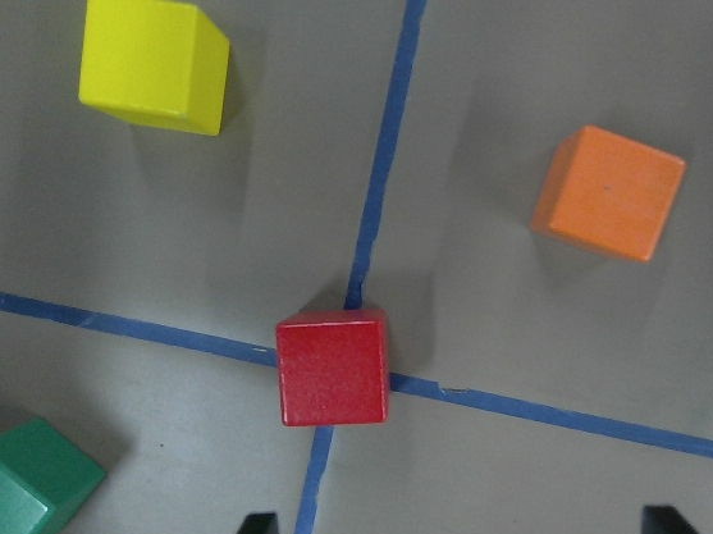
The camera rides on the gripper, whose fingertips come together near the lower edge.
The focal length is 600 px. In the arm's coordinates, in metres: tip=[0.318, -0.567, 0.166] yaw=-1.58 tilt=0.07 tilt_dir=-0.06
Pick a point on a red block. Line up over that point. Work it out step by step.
Red block: at (334, 372)
Going straight down, the gripper lands at: (434, 400)
Gap right in the image ≈ -0.047 m
Gap up in the image ≈ 0.025 m
Image right, in the arm's axes = (cos(yaw), sin(yaw)) = (cos(-1.58), sin(-1.58)) = (-0.009, -1.000)
Image up, in the arm's axes = (-sin(yaw), cos(yaw)) = (1.000, -0.009)
Move = gap right * image right + gap up * image up = -0.047 * (-0.009, -1.000) + 0.025 * (1.000, -0.009) = (0.025, 0.047) m
New position = tip + move = (0.318, -0.567) + (0.025, 0.047) = (0.343, -0.520) m
Distance to move = sqrt(0.025^2 + 0.047^2) = 0.053 m
Already lined up (within 0.02 m)? 0.053 >= 0.02, so no
